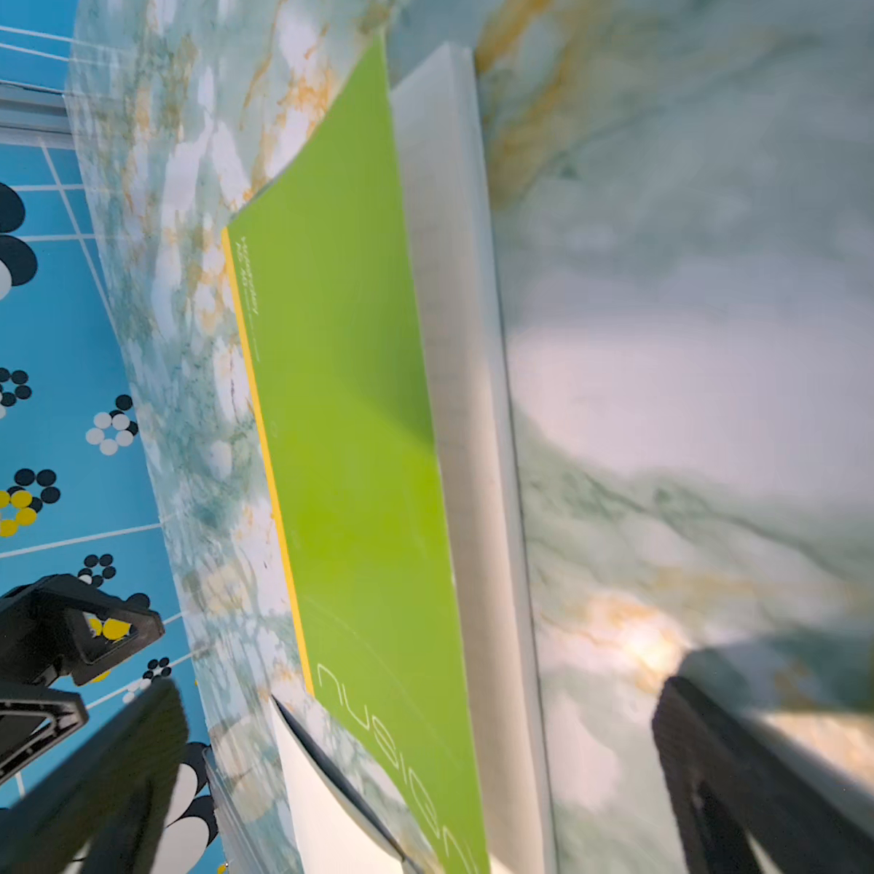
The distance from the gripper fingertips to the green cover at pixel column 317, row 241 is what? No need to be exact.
5in
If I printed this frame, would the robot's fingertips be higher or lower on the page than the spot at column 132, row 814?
higher
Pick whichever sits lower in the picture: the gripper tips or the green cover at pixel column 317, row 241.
the gripper tips
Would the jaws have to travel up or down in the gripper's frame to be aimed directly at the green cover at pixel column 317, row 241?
up
